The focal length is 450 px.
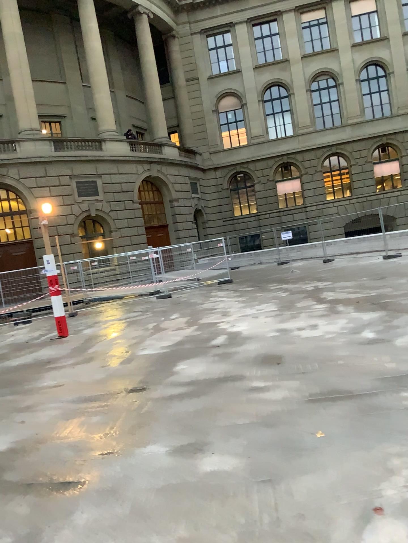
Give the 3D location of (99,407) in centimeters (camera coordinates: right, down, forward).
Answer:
(-106, 146, 463)

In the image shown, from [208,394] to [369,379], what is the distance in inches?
60.9

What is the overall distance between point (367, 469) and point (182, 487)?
43.7 inches

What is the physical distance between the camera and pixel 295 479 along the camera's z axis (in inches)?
104

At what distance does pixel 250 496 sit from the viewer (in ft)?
8.36

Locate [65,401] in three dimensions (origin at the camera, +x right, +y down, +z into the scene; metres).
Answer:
(-1.52, 1.50, 5.00)

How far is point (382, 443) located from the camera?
294 centimetres

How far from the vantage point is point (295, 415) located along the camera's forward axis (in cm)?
361

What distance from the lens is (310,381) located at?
4.41 metres

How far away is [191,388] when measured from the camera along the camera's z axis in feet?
15.7

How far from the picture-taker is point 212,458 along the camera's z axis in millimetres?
3078

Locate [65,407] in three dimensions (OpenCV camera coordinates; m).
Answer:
(-1.46, 1.51, 4.78)

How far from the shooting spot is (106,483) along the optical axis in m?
2.98

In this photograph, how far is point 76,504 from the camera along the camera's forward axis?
277cm
